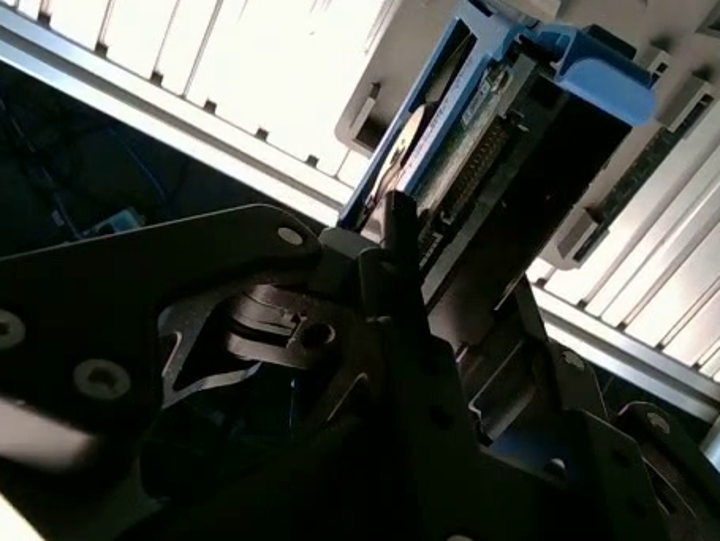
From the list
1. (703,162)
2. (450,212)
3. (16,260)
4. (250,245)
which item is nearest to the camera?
(16,260)

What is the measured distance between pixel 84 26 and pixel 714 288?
1.632ft

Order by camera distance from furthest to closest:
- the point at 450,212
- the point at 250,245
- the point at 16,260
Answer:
the point at 450,212 → the point at 250,245 → the point at 16,260

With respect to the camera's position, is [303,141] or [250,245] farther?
[303,141]

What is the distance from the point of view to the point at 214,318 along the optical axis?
0.107m

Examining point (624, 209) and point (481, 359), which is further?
point (624, 209)

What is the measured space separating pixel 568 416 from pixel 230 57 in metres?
0.390

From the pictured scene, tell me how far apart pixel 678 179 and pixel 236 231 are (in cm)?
42.3

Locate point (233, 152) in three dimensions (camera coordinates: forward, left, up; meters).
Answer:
(0.464, 0.091, 0.085)

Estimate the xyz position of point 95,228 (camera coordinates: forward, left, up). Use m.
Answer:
(1.414, 0.583, 0.091)

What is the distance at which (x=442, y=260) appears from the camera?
0.430ft

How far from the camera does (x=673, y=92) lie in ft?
1.331

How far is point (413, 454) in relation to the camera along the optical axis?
0.076 m

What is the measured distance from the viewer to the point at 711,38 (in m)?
0.375

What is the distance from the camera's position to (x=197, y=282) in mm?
93

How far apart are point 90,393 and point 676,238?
0.478 m

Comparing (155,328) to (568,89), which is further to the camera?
(568,89)

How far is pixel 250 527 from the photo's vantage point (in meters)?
0.067

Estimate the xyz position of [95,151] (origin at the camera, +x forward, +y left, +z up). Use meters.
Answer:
(1.337, 0.548, 0.247)

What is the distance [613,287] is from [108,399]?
18.67 inches

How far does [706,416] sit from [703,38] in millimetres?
323

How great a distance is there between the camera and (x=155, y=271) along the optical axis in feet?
0.297

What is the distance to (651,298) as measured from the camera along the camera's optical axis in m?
0.487
